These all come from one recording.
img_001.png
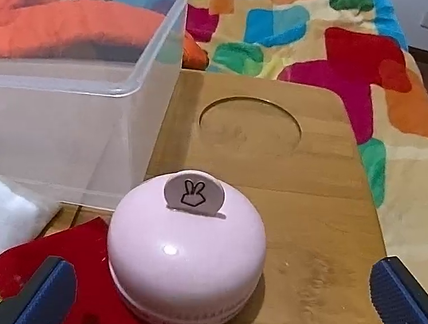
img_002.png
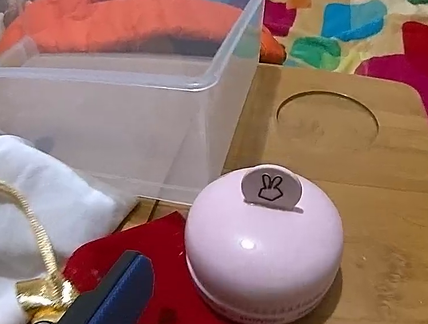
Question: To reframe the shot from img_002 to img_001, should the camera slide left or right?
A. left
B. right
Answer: B. right

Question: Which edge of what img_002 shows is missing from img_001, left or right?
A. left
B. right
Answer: A. left

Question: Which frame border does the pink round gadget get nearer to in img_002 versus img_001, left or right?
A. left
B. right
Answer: B. right

